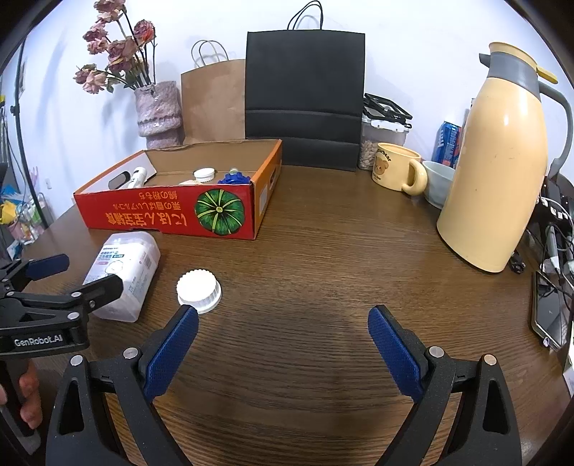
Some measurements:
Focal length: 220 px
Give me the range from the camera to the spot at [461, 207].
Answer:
About 213 mm.
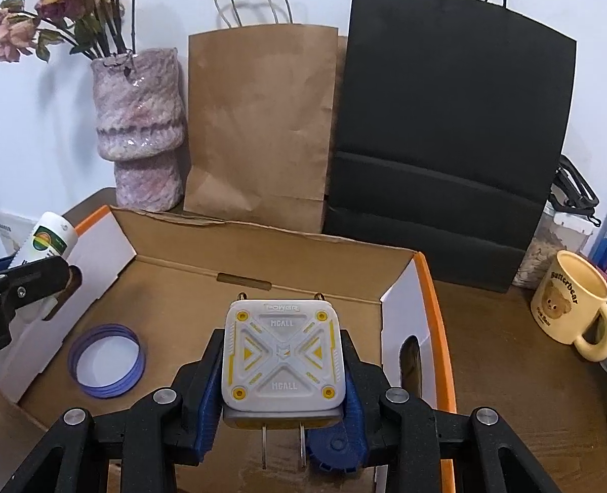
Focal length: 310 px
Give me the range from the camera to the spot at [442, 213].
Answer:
About 312 mm.
